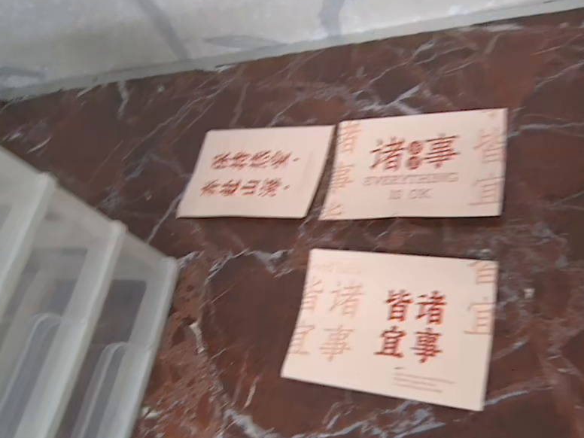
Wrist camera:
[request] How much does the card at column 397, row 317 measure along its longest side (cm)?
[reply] 14.3 centimetres
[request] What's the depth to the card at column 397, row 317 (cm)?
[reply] 36.1 centimetres
